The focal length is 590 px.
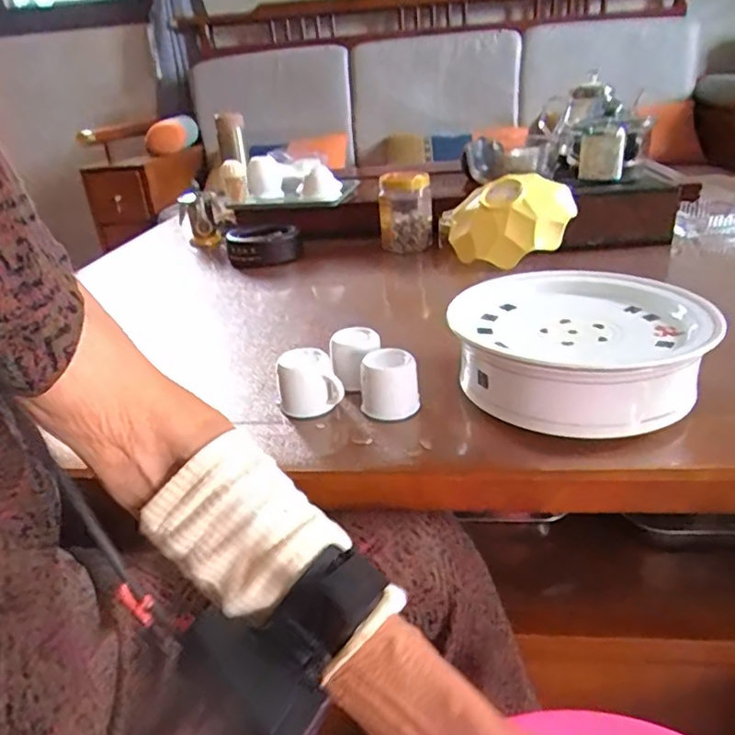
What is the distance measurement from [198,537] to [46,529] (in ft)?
0.406

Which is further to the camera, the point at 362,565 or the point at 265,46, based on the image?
the point at 265,46

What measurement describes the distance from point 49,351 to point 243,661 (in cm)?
15.7

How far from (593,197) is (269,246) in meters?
0.560

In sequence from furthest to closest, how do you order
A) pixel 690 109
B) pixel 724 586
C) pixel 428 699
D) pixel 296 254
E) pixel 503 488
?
1. pixel 690 109
2. pixel 296 254
3. pixel 724 586
4. pixel 503 488
5. pixel 428 699

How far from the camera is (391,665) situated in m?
0.268

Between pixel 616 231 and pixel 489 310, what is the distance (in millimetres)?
525

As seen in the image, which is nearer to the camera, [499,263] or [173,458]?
[173,458]

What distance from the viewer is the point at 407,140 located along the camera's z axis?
229.3 cm

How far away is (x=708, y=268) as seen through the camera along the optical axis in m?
1.031

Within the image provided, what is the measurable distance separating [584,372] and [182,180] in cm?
210.1

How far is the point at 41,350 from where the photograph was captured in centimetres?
24.3

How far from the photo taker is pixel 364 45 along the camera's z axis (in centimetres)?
242.9

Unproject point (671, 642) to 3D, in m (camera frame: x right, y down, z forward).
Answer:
(0.282, 0.255, 0.544)

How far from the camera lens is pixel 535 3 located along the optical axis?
7.394 ft

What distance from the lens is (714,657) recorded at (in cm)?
54.8

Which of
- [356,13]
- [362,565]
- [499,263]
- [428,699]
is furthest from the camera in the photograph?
[356,13]

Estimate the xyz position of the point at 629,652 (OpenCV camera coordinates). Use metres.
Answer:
(0.249, 0.271, 0.557)

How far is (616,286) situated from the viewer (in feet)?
1.973

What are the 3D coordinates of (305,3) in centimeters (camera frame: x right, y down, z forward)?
(-25.5, -149.7, 241.2)

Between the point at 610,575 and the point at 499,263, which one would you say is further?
the point at 499,263

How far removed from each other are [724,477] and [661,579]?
22.2 centimetres

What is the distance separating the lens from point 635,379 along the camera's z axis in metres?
0.444
